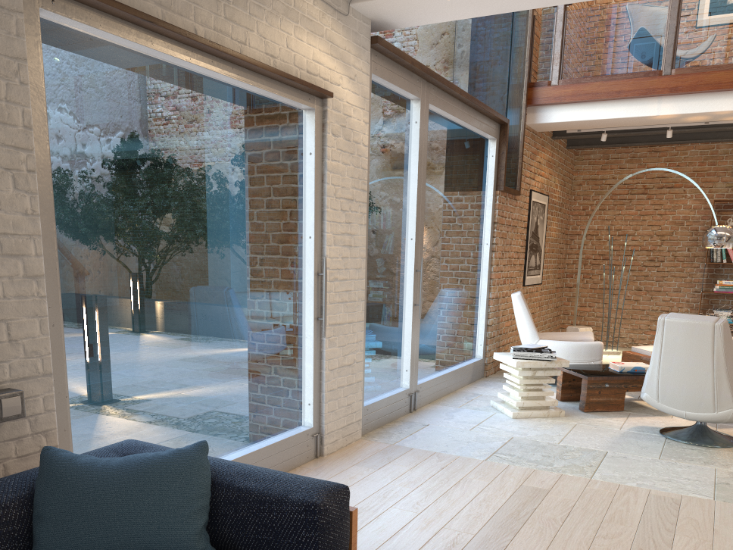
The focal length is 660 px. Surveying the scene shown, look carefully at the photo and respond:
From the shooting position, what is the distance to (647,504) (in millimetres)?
3609

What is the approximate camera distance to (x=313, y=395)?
14.0 feet

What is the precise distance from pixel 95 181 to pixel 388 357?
9.94ft

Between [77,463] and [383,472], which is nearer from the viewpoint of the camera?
[77,463]

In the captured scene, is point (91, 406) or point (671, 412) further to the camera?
point (671, 412)

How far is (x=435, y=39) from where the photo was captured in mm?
7181

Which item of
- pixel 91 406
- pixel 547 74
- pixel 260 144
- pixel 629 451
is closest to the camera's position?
pixel 91 406

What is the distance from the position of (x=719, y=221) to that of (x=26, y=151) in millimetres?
9584

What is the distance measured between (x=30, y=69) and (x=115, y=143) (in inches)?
18.4

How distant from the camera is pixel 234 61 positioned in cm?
352

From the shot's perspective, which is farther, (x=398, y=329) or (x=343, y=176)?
(x=398, y=329)

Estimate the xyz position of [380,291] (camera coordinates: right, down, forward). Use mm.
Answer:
(110, 131, 5224)

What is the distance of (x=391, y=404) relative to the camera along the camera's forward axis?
5.34m

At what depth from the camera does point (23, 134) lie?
2.48 metres

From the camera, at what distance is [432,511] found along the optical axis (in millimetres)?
3431

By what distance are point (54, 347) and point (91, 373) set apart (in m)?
0.27

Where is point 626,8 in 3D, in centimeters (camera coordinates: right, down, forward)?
(275, -275, 763)

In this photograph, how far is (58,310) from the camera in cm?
262

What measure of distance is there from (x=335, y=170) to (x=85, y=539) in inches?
117

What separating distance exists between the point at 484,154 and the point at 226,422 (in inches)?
181

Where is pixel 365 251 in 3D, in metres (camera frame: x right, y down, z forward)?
(-0.01, -0.16, 4.77)

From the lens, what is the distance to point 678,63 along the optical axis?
738cm

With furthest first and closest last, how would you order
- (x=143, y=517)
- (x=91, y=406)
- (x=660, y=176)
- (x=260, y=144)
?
(x=660, y=176) > (x=260, y=144) > (x=91, y=406) > (x=143, y=517)
